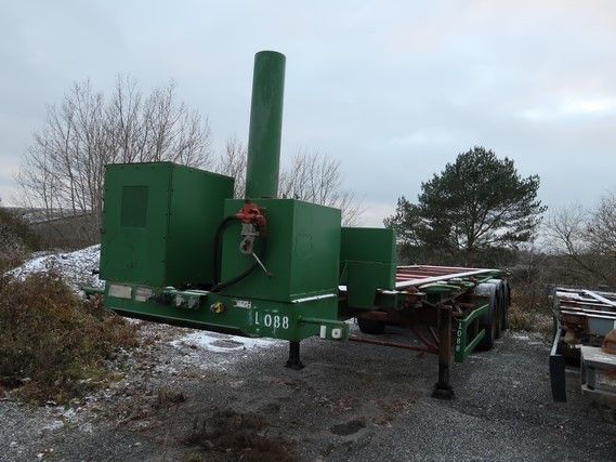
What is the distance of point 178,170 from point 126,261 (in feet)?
2.98

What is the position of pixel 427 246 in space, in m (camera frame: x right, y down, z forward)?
(6.40, 0.82, 27.38)

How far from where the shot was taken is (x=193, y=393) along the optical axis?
5.44 metres

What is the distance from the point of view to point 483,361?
7.67 meters

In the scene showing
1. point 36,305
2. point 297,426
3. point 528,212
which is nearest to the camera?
point 297,426

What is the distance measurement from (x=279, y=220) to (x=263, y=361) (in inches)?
147

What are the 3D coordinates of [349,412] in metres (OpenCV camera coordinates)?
(0.41, 1.82, 5.10)

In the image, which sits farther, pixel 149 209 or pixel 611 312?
pixel 611 312

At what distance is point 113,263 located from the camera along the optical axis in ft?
14.1

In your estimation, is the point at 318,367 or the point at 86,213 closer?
the point at 318,367

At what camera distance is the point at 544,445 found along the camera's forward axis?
174 inches

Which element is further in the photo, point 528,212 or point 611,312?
point 528,212

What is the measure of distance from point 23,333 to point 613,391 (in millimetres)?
5973

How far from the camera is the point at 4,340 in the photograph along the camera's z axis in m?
5.72

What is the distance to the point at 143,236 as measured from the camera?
161 inches

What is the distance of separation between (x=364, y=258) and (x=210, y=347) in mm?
3677

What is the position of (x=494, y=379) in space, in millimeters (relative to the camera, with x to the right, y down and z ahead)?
(2413, 1923, 6607)

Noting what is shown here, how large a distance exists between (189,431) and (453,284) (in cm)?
391

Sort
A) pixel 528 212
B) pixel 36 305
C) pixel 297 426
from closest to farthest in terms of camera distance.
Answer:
pixel 297 426, pixel 36 305, pixel 528 212

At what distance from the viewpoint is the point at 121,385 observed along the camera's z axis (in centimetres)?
559

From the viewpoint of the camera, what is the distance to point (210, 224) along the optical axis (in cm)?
435

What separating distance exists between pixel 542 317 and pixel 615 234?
6.57 m

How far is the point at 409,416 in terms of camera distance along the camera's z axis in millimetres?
5052
